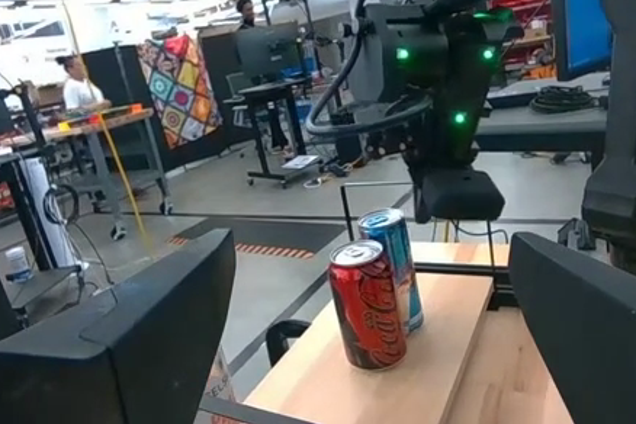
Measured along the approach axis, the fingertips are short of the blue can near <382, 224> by 356 mm.
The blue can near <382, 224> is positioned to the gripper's right.
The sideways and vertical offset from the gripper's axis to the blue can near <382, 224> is 43 mm right and 172 mm down.
